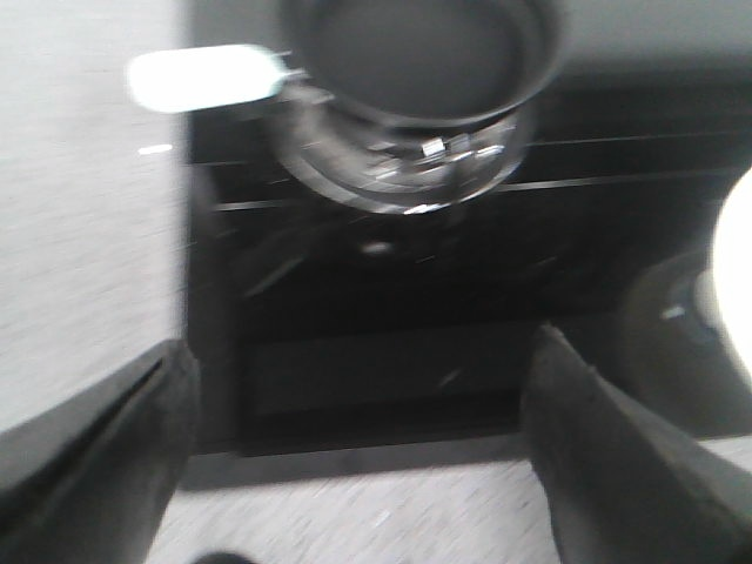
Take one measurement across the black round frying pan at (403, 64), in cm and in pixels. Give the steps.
True size ≈ 14.1 cm
Edge pixels: (300, 64), (556, 64)
Size in the image = 556 - 300 = 256 px
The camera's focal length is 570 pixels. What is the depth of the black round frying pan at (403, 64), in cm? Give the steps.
Distance = focal length · true size / size in the image = 570 · 14.1 / 256 = 31.4 cm
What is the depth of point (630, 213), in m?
0.376
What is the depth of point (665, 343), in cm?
33.5
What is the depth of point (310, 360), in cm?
32.2
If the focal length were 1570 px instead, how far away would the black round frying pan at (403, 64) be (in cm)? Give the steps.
Distance = focal length · true size / size in the image = 1570 · 14.1 / 256 = 86.5 cm
